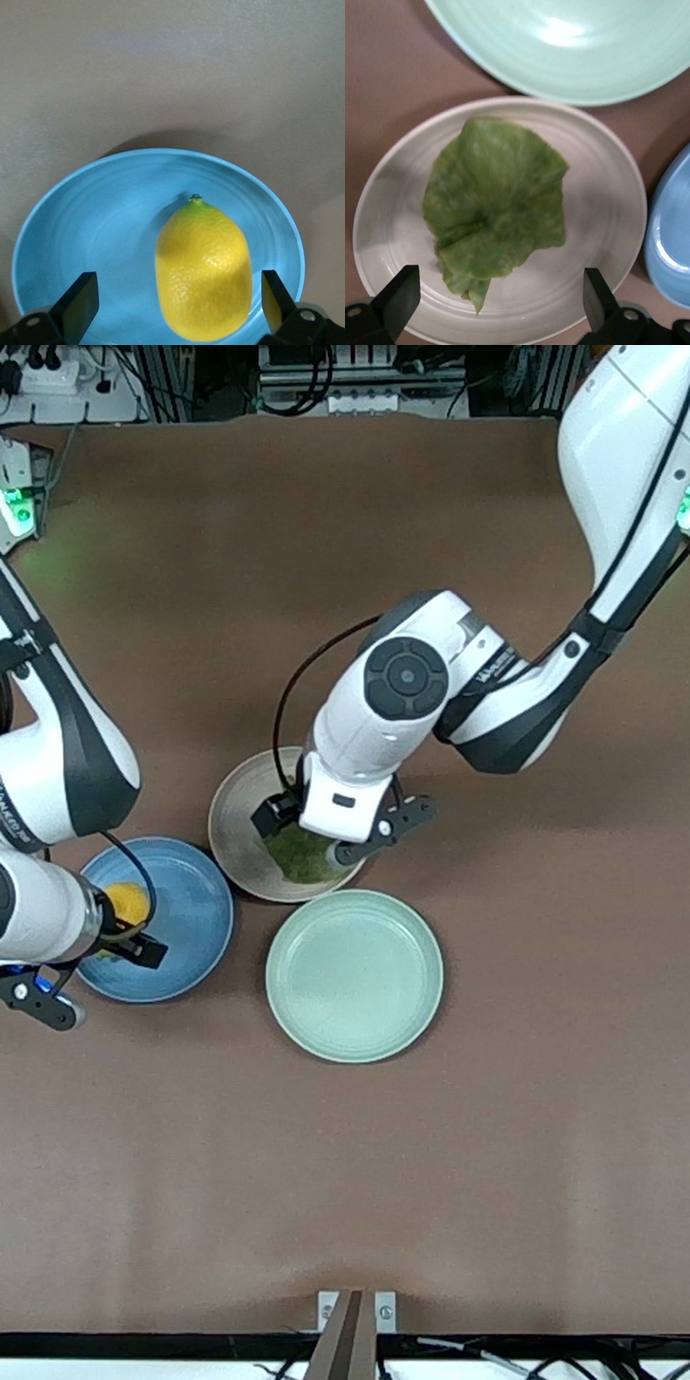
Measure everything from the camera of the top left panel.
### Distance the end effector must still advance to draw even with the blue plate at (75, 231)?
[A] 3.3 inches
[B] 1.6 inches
B

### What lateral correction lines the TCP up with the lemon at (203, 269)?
right by 0.5 inches

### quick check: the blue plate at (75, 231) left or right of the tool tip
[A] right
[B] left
B

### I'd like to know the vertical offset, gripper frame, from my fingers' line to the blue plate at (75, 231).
up by 0.5 inches

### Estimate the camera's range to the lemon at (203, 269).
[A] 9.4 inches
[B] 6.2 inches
B

